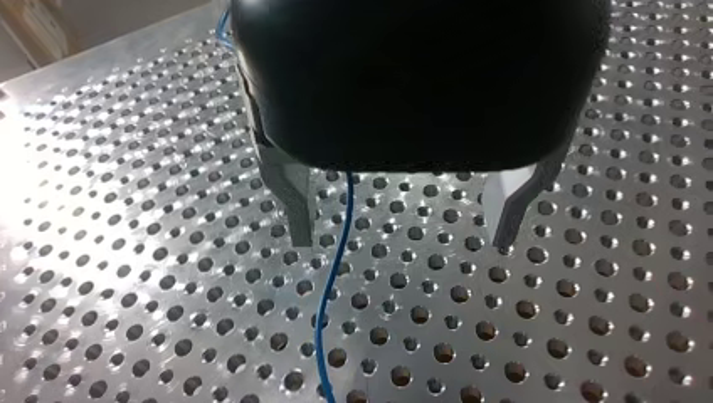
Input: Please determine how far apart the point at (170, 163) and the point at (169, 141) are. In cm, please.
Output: 2.1
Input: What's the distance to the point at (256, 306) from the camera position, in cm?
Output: 24.1
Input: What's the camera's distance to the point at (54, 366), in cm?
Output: 23.9
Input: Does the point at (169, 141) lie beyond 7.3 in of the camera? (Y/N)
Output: Y
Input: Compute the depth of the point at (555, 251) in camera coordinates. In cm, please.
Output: 23.1
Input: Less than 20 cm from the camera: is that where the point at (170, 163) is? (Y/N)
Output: N
